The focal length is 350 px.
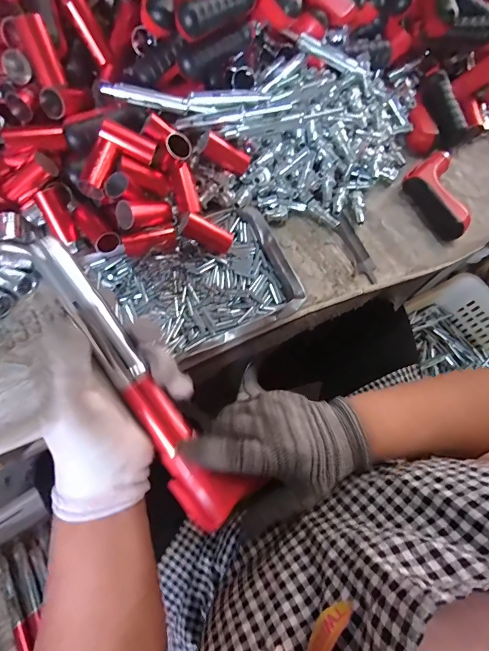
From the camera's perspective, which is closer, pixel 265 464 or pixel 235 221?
pixel 265 464

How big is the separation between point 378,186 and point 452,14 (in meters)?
0.244

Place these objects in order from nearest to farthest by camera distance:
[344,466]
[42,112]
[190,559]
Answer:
1. [344,466]
2. [42,112]
3. [190,559]

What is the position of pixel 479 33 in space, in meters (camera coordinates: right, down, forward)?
(0.353, -0.440, 0.524)

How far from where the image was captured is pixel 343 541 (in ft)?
0.774

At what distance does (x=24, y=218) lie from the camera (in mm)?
428

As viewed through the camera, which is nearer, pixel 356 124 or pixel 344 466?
pixel 344 466

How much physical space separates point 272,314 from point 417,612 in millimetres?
289

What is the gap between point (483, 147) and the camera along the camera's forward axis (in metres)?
0.557

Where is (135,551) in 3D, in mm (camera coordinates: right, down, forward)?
(-80, 167, 255)

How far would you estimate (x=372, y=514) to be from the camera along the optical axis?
0.256 meters

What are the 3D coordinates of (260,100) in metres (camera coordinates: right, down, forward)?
(0.020, -0.284, 0.440)

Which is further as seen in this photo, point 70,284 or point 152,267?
point 152,267

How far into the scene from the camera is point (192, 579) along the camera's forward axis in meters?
0.430

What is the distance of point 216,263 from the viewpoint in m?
0.443

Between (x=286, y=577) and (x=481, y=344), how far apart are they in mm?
874

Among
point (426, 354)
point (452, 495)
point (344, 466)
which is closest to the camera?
point (452, 495)

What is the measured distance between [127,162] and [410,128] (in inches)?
16.35

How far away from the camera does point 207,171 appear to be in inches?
17.83

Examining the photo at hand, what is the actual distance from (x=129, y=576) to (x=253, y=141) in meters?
0.471

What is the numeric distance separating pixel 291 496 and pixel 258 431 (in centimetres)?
6.4

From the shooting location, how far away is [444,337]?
89.9 centimetres

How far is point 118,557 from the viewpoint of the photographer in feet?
0.780
